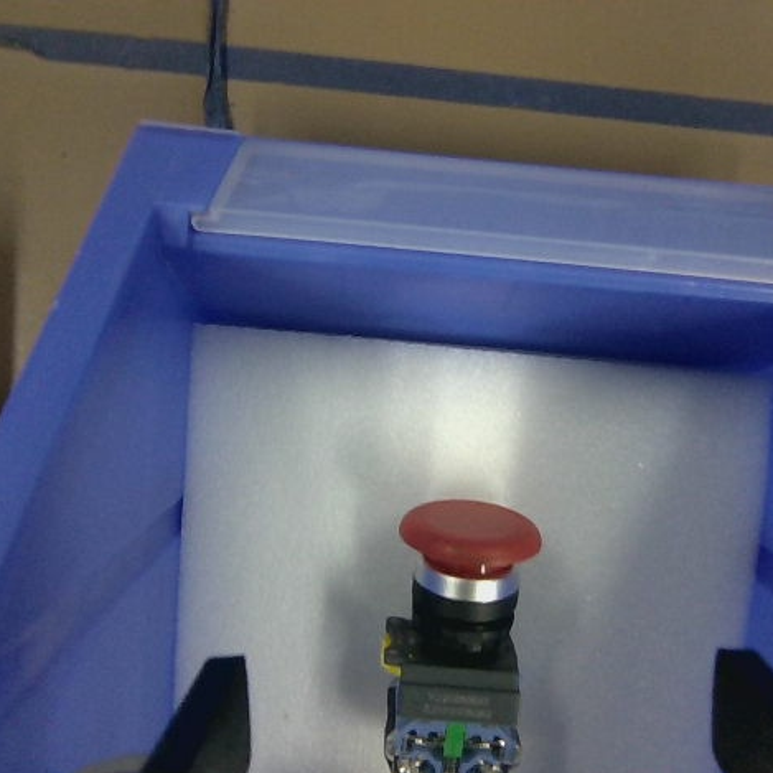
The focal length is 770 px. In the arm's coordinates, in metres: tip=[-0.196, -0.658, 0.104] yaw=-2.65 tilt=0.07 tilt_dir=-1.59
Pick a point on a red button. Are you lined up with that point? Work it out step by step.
Red button: at (470, 539)
Spot straight below the gripper: (461, 609)
Gap right in the picture: about 0.003 m
Gap up in the picture: about 0.018 m
Picture right, in the arm's axes = (cos(yaw), sin(yaw)) = (cos(-2.65), sin(-2.65)) = (-0.882, -0.472)
Picture up, in the arm's axes = (-sin(yaw), cos(yaw)) = (0.472, -0.882)
Move = gap right * picture right + gap up * picture up = 0.003 * (-0.882, -0.472) + 0.018 * (0.472, -0.882) = (0.006, -0.017) m
Goal = tip + move = (-0.196, -0.658) + (0.006, -0.017) = (-0.190, -0.675) m
Length of the move = sqrt(0.006^2 + (-0.017)^2) = 0.018 m
Lined up (within 0.02 m)? 0.018 < 0.02, so yes
